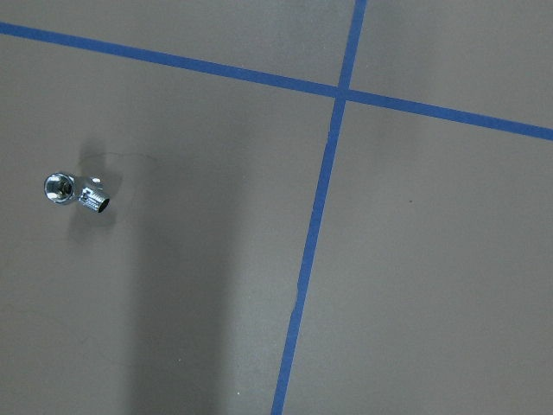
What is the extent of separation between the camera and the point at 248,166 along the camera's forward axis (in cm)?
36.9

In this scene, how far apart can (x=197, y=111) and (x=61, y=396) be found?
302 millimetres

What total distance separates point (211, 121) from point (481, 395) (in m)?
0.36

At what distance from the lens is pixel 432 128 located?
1.202 feet

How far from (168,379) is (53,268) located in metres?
0.15

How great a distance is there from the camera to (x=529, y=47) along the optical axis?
14.25 inches

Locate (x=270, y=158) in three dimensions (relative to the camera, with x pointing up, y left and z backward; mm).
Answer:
(44, 6, -369)

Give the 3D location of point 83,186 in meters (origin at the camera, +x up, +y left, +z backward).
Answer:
(0.016, 0.161, -0.331)

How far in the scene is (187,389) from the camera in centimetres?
38.0

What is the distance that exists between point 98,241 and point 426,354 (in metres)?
0.33

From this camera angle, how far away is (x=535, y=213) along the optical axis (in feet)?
1.21

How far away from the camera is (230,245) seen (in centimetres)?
37.3

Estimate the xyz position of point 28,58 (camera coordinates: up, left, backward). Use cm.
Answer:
(13.6, 22.9, -36.6)

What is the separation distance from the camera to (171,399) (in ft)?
1.25

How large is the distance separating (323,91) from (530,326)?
29.4 cm

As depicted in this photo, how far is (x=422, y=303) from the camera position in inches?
14.76

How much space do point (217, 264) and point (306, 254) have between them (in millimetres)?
84

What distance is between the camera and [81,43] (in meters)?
0.36
